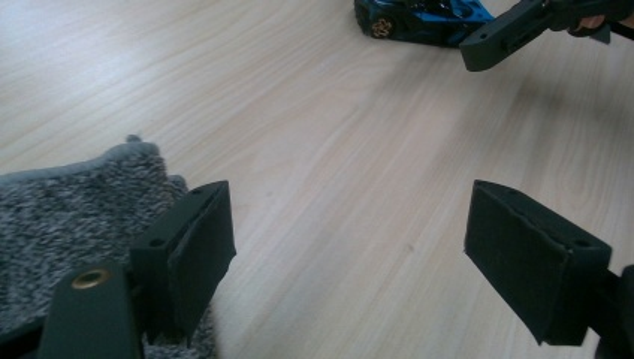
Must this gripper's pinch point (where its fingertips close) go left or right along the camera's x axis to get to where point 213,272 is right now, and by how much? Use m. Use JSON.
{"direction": "left", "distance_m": 0.036}

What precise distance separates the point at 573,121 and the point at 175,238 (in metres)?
0.326

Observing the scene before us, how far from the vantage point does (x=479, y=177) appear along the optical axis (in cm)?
22.2

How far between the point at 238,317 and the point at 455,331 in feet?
0.353

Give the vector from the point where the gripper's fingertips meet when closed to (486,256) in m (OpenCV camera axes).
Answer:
(0.036, 0.013, -0.027)

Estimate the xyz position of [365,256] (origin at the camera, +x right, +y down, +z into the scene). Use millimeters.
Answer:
(27, 42, 178)

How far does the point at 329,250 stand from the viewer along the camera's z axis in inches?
6.97

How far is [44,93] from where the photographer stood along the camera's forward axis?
210 mm

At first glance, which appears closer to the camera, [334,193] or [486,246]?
[486,246]

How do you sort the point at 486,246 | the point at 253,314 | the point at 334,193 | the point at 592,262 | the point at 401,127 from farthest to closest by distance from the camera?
the point at 401,127 → the point at 334,193 → the point at 253,314 → the point at 486,246 → the point at 592,262

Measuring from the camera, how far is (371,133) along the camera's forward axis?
0.756 feet

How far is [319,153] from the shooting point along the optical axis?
0.702ft

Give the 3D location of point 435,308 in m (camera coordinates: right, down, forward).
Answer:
(0.061, 0.067, 0.167)

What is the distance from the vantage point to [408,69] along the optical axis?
280 millimetres

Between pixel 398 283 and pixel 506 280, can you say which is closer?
pixel 506 280

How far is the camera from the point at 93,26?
25.4 cm

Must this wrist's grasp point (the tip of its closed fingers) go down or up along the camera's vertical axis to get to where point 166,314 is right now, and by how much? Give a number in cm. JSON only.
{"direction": "down", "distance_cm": 2.0}

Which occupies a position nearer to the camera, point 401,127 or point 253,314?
point 253,314

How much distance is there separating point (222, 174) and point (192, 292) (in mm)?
130

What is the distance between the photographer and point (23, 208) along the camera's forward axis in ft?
0.372

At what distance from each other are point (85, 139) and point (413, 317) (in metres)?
0.213

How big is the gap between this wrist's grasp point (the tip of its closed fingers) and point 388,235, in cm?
8.4

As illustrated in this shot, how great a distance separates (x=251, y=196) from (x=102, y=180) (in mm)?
79

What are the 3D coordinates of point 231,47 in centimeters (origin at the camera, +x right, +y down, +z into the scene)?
(-7.0, -10.8, 26.4)

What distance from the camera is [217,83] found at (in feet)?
0.781

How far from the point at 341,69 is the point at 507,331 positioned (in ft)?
0.695

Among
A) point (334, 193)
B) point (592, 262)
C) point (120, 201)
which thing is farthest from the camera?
point (334, 193)
